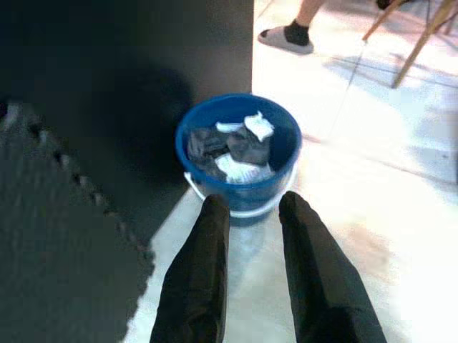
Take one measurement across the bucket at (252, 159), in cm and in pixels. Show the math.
Physical span ≈ 30.4 cm
Opposite edges: (184, 115), (291, 185)
Apparent span = √((291 − 184)² + (185 − 115)²) = 128 px
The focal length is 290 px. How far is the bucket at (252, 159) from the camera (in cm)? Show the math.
Distance from the camera = focal length × physical span ÷ apparent span = 290 × 30.4 ÷ 128 = 68.9 cm
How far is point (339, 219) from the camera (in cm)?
83.9
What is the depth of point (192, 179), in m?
0.663
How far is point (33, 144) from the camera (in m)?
0.334
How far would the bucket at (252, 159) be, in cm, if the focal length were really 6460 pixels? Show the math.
Distance from the camera = focal length × physical span ÷ apparent span = 6460 × 30.4 ÷ 128 = 1534.2 cm
